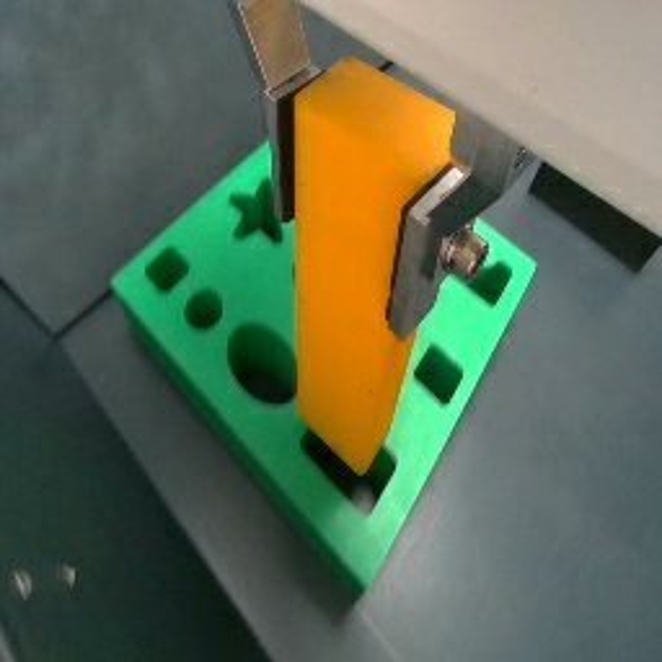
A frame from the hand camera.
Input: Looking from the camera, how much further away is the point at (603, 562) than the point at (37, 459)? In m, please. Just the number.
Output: 0.087
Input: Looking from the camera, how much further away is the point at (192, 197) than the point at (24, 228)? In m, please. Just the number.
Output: 0.074
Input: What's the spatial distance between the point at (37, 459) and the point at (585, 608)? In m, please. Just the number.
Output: 0.331
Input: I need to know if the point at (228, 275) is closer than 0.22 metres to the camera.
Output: No
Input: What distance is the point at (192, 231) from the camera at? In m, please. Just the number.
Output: 0.308
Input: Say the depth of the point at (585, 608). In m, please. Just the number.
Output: 0.265
